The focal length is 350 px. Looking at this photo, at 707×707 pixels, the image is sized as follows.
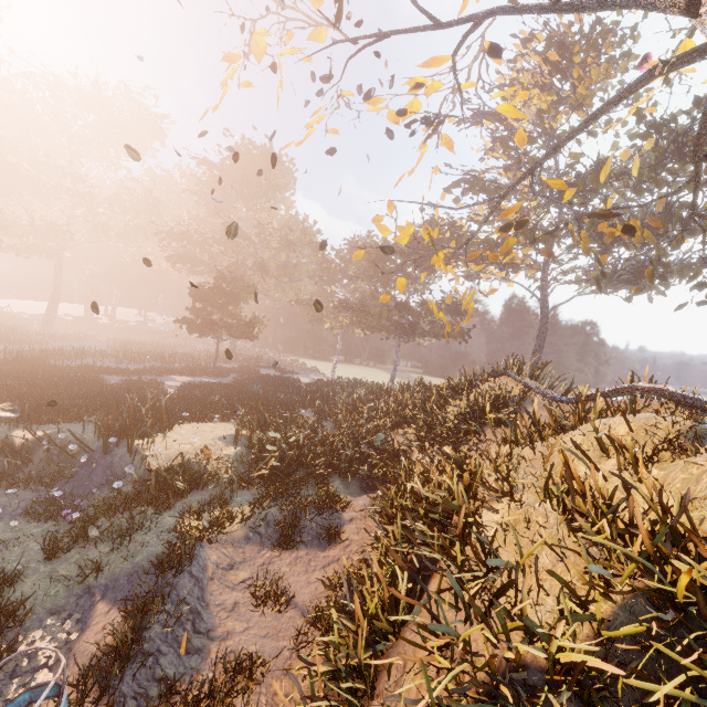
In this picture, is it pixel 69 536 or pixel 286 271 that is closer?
pixel 69 536

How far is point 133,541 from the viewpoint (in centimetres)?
821

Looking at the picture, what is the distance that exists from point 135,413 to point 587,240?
1887 centimetres

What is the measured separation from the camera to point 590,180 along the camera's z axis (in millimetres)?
23250

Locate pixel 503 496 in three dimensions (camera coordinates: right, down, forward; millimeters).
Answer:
(2789, 2665, 6586)

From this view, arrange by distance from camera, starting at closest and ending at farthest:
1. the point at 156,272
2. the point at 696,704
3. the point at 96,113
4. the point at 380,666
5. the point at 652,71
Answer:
the point at 696,704, the point at 380,666, the point at 652,71, the point at 96,113, the point at 156,272

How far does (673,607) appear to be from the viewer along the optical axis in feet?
13.2

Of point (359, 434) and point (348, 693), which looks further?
point (359, 434)

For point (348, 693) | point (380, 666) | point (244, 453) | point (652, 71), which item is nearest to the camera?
point (348, 693)

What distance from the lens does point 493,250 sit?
27578 millimetres

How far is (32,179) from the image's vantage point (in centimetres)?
4184

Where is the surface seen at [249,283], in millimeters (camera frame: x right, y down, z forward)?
(-9348, -6282, 31656)

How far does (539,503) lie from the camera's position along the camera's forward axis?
5.83 m

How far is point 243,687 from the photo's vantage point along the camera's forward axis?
18.8 ft

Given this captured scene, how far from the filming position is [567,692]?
3.63 meters

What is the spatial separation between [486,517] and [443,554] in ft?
3.67

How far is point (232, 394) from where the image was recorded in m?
22.0

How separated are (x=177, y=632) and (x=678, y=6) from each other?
15804mm

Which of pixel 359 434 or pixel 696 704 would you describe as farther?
pixel 359 434

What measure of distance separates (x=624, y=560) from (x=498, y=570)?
1.74 metres

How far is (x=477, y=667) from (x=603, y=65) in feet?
123

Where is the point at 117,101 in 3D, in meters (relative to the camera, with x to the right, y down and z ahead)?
(-33.61, -35.97, 50.38)

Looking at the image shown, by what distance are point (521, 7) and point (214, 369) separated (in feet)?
95.8
